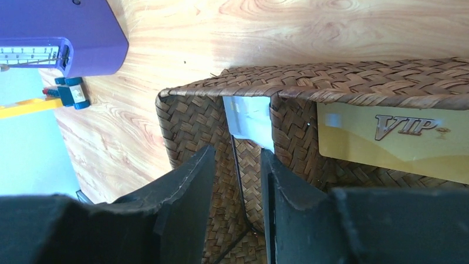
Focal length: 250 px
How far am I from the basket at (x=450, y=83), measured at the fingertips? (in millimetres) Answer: 105 mm
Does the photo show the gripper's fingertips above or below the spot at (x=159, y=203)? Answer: above
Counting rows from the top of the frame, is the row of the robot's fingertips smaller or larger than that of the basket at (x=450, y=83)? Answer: larger
